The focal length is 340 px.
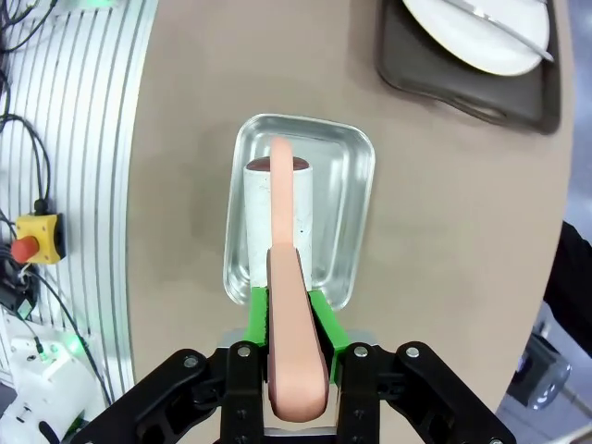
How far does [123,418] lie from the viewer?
0.232 feet

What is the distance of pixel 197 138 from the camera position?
0.34 metres

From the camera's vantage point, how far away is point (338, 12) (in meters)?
0.32

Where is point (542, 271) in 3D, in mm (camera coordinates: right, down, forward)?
(373, 66, 411)

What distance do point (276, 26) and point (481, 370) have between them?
553mm

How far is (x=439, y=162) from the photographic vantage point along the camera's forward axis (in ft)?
1.19

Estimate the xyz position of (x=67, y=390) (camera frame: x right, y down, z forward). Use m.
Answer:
(-0.416, 0.294, 0.450)

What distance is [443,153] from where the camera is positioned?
14.25 inches

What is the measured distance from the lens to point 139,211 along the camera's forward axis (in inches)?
13.53

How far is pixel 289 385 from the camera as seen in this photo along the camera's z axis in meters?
0.09

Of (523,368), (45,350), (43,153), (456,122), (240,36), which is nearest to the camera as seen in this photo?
(240,36)

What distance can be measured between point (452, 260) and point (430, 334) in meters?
0.10

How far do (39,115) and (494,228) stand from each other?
73.7 centimetres

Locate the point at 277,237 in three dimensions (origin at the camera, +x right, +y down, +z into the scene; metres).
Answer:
(-0.011, 0.005, 0.170)

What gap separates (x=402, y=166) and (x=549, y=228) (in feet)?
0.88

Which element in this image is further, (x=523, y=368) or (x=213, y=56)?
(x=523, y=368)

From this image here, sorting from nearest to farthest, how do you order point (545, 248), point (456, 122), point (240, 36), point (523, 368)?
point (240, 36) → point (456, 122) → point (545, 248) → point (523, 368)

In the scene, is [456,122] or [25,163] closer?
[456,122]

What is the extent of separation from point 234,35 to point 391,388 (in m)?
0.35

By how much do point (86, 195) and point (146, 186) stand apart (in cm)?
22.5

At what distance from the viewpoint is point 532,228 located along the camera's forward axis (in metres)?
0.40

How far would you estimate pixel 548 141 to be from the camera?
37.2 cm

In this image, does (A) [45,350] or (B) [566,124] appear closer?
(B) [566,124]
